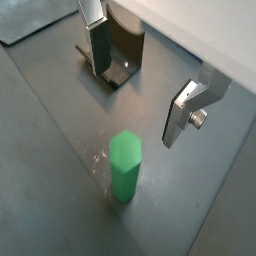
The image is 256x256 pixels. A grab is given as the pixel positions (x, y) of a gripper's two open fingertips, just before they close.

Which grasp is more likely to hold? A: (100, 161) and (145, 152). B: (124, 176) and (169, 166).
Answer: A

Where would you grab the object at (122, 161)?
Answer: [[102, 162], [146, 167]]

